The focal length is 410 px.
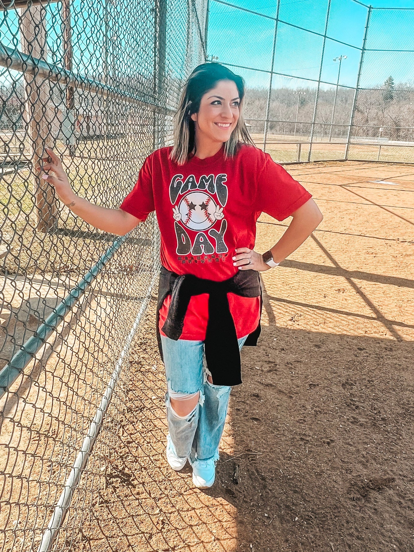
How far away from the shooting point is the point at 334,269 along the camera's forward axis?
5.15m

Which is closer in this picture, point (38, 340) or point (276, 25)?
point (38, 340)

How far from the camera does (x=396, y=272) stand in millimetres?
5000

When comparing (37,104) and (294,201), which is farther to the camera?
(37,104)

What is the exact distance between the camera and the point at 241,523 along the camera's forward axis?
6.01 ft

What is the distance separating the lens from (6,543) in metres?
1.62

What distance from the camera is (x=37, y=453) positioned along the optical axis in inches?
82.4

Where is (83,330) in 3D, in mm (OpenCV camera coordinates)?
(-727, 318, 2396)

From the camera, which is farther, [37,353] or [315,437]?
[37,353]

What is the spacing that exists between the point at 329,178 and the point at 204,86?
12202 millimetres

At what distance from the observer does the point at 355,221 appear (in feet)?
24.8

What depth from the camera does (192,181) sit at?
1.59m

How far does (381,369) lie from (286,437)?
3.70 ft

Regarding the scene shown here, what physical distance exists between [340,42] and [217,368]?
725 inches

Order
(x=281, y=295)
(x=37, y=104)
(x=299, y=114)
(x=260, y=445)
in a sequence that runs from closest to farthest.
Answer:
(x=260, y=445) → (x=37, y=104) → (x=281, y=295) → (x=299, y=114)

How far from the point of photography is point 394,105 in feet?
69.2

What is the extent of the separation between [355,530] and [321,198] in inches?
333

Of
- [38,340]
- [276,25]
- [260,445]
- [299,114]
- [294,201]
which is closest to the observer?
[38,340]

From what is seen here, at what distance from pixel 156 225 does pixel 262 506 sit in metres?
2.84

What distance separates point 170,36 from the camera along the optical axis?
11.8 feet

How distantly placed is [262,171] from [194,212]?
11.9 inches

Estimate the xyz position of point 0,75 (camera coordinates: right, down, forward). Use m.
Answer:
(-0.47, -0.45, 0.92)

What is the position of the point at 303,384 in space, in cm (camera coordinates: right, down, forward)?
(68, 77, 289)
